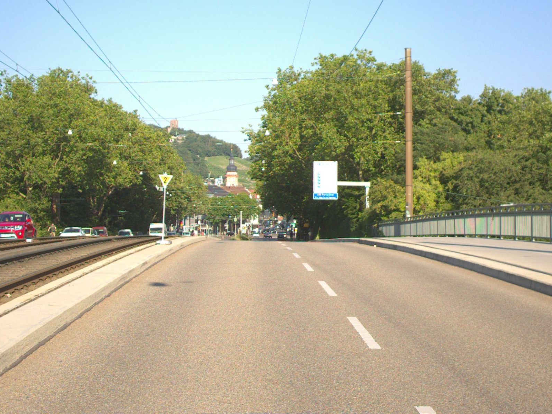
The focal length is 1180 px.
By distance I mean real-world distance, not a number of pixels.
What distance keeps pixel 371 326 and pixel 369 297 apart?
3722 mm

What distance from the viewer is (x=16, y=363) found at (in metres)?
9.90

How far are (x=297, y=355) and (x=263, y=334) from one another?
1.44 meters

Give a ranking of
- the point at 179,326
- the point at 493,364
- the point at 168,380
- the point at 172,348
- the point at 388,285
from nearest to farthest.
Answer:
the point at 168,380 → the point at 493,364 → the point at 172,348 → the point at 179,326 → the point at 388,285

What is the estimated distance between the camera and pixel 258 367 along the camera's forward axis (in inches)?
399

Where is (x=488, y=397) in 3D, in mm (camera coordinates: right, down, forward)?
(1595, 1416, 8890)

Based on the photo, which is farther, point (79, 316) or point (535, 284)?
point (535, 284)

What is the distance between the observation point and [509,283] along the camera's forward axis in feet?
65.7

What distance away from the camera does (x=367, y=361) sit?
35.0ft

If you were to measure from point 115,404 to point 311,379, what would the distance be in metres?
1.88

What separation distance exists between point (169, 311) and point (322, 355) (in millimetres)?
4118

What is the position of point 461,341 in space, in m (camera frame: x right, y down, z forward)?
(1.88, 1.35, 12.00)

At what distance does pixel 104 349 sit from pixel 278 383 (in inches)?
94.4

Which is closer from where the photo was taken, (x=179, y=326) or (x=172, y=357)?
(x=172, y=357)

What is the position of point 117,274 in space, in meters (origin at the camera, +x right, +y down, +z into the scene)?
(-2.45, 1.04, 18.30)

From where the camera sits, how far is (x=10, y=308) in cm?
1315

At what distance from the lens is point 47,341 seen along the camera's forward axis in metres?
11.3

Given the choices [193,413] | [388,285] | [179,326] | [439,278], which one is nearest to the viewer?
[193,413]

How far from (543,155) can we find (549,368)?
227ft

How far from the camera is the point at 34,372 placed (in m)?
9.84

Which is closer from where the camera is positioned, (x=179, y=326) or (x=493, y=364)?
(x=493, y=364)

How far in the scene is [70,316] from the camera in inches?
502

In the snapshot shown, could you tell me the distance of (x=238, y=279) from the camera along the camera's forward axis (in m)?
20.1
